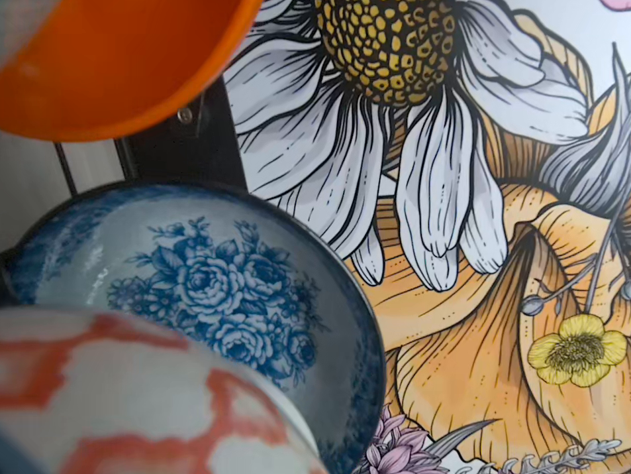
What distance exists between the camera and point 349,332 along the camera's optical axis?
148mm

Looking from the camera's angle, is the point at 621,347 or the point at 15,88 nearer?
the point at 15,88

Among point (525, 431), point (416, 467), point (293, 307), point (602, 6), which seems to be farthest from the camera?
point (416, 467)

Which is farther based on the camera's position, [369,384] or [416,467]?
[416,467]

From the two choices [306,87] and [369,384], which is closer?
[369,384]

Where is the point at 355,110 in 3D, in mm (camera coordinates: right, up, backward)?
(27, 72, -285)

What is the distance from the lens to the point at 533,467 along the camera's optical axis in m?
0.343

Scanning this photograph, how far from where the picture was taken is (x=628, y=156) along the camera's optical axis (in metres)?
0.262

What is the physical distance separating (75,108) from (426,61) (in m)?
0.208

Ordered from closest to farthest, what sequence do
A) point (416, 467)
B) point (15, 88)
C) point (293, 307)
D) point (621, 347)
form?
point (15, 88), point (293, 307), point (621, 347), point (416, 467)

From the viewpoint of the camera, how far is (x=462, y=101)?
0.890ft

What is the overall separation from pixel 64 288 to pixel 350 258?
0.199 m

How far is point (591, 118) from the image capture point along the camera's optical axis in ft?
0.853

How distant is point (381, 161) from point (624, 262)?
17.4 cm

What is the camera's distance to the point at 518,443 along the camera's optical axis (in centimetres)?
33.9

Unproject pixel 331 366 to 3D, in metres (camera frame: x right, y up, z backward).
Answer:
(0.007, -0.046, -0.164)

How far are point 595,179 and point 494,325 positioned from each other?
0.112 meters

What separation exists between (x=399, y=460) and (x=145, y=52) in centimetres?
35.7

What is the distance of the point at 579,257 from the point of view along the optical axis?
28.5 cm

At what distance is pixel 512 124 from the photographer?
0.883ft

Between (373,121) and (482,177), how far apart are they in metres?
0.077

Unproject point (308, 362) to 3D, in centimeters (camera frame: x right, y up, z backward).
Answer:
(-0.2, -4.8, -17.5)

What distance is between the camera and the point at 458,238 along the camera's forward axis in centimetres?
29.6
